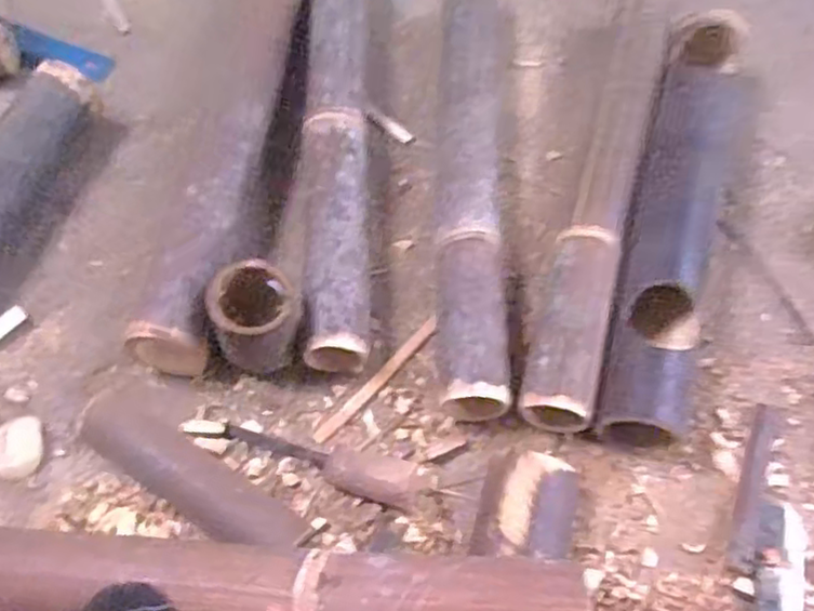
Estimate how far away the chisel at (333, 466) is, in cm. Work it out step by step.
Opposite edges: (182, 429), (426, 489)
Actual size ~ 23.0 cm
Size in pixels = sqrt((426 - 182)**2 + (489 - 429)**2) = 251 px
Focal length ~ 750 px
Depth = focal length * actual size / size in pixels = 750 * 23.0 / 251 = 68.7 cm
